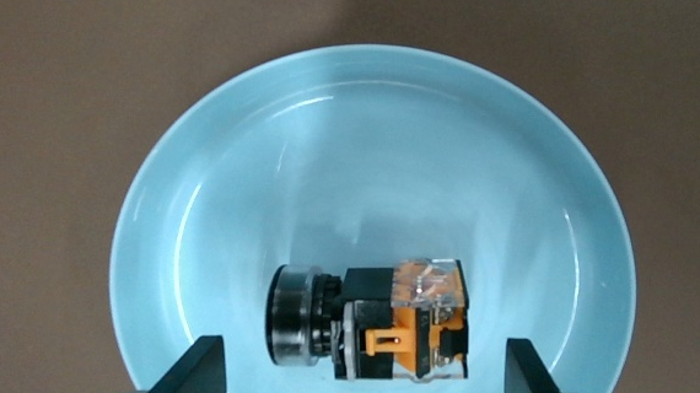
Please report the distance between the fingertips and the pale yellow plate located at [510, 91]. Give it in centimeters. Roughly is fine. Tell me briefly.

There isn't a pale yellow plate in this view.

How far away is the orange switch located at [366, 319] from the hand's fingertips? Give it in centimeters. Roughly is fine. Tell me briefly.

Close to 2 cm.

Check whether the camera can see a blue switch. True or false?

false

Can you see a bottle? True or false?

false

